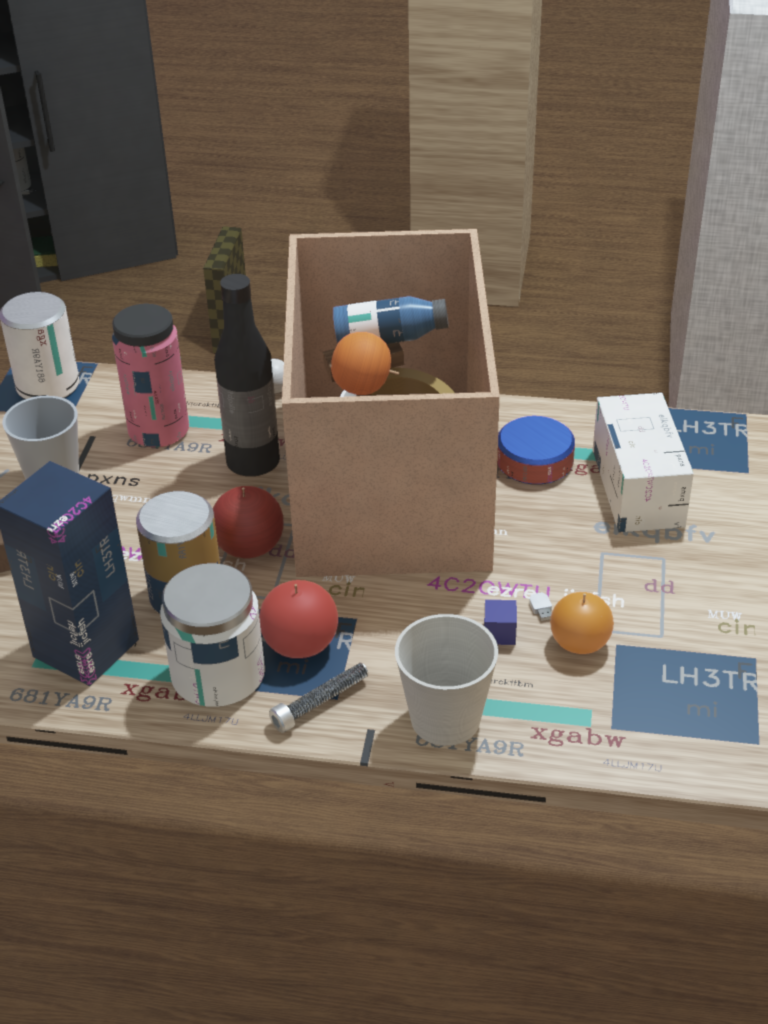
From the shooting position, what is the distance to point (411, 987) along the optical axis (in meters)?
1.962

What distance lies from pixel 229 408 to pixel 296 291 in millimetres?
143

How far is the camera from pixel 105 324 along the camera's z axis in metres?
3.155

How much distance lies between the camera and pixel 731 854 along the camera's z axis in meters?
2.110

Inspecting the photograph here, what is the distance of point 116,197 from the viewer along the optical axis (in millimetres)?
3203

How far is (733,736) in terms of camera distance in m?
1.343

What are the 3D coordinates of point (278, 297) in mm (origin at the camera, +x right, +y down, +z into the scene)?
(-228, -464, 3220)

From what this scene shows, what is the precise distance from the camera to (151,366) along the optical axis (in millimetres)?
1596

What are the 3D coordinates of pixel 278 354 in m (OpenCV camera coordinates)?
(-0.217, -0.324, 3.059)

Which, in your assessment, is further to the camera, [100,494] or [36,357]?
[36,357]

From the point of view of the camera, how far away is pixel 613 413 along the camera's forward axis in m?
1.585

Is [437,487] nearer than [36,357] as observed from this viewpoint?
Yes

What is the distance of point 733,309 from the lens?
8.126 feet

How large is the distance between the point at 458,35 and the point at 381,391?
1.475 m

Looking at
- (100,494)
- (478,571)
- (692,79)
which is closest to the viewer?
(100,494)

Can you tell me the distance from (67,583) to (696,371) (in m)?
1.528

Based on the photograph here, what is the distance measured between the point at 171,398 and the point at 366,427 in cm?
33.3

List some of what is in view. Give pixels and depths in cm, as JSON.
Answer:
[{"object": "cup", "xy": [446, 664], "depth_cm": 136.6}, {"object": "jar", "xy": [150, 375], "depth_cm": 160.3}]
